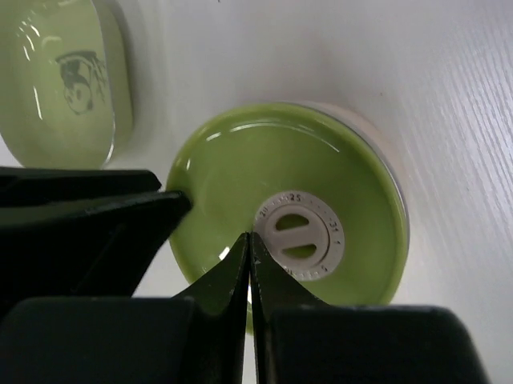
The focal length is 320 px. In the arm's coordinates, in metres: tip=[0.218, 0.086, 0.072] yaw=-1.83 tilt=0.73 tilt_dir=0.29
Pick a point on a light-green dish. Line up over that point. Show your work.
Light-green dish: at (66, 108)
Where the gripper would land: (293, 201)
Gap right in the picture ≈ -0.210 m
Gap up in the picture ≈ 0.059 m
Picture right, in the arm's axes = (cos(yaw), sin(yaw)) = (cos(-1.83), sin(-1.83)) = (-0.256, -0.967)
Picture up, in the arm's axes = (-sin(yaw), cos(yaw)) = (0.967, -0.256)
Move = gap right × picture right + gap up × picture up = -0.210 × (-0.256, -0.967) + 0.059 × (0.967, -0.256) = (0.111, 0.188) m
New position = tip + move = (0.218, 0.086) + (0.111, 0.188) = (0.329, 0.274) m
Length of the move = √(0.111² + 0.188²) = 0.218 m
Lined up before moving (within 0.02 m)? 0.218 ≥ 0.02, so no
